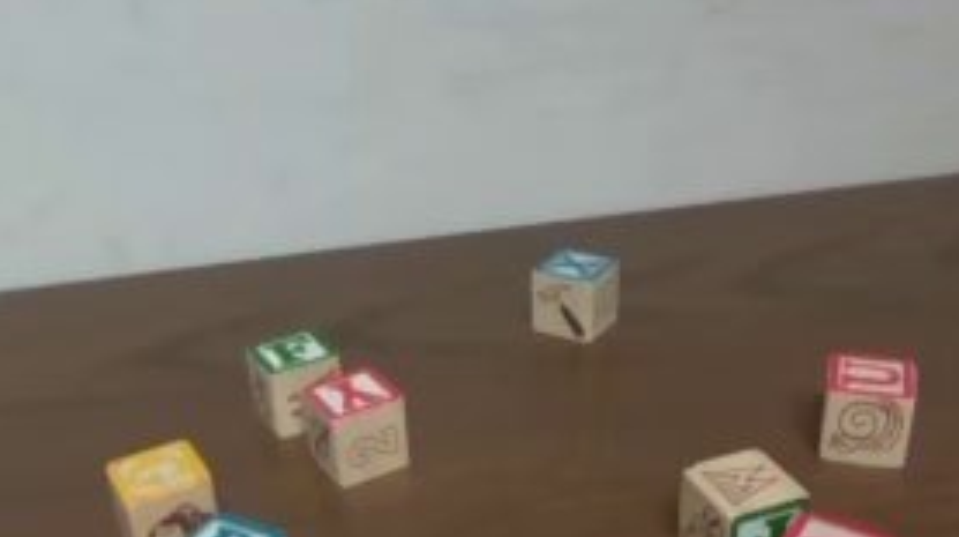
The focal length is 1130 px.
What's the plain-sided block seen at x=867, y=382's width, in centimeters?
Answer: ~3.1 centimetres
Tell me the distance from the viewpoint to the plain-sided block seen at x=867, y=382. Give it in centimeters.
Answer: ~40.5 centimetres
